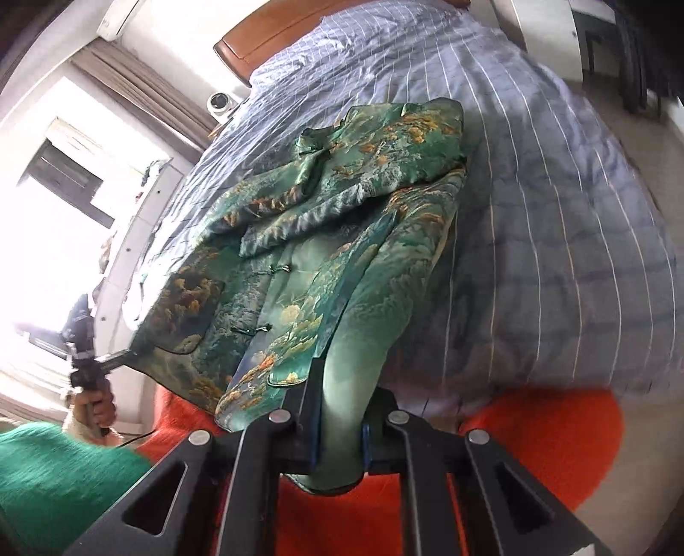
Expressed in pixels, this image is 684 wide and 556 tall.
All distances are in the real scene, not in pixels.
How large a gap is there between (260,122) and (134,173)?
7.750 ft

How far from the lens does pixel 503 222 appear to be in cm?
22.9

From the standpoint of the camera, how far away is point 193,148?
192.1 cm

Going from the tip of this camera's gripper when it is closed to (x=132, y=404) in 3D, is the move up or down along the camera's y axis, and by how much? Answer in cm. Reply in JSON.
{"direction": "down", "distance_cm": 89.8}

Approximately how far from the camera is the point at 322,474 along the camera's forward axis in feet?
0.232

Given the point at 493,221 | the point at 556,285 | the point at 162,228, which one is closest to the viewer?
the point at 556,285

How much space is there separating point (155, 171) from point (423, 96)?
2453mm

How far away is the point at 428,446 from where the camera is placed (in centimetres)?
6.1

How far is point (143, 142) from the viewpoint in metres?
1.642

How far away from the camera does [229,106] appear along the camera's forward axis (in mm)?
1727

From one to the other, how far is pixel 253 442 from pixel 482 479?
6.3 cm

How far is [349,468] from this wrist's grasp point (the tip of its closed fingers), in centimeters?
6.1

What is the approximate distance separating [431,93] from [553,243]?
41.3cm

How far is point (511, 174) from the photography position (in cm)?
24.8

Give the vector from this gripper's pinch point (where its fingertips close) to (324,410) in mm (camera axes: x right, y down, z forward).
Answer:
(-6, 2, -46)

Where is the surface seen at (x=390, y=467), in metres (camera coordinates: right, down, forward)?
(0.015, 0.049, 0.063)

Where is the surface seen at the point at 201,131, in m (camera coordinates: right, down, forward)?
(-1.314, -1.589, 1.919)

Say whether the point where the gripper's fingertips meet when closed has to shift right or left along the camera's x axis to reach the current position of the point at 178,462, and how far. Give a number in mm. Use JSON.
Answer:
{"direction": "left", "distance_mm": 45}

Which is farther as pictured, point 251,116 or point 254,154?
point 251,116

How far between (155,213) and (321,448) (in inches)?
97.95

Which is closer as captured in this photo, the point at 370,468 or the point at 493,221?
the point at 370,468

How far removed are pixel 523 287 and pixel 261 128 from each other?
94.5 centimetres

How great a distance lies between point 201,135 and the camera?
1.927 meters

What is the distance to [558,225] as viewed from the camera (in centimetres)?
19.2

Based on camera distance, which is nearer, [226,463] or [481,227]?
[226,463]

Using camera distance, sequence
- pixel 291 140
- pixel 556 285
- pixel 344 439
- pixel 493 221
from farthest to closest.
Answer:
pixel 291 140, pixel 493 221, pixel 556 285, pixel 344 439

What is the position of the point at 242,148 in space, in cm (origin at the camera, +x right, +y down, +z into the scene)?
(-32.6, -50.5, 75.3)
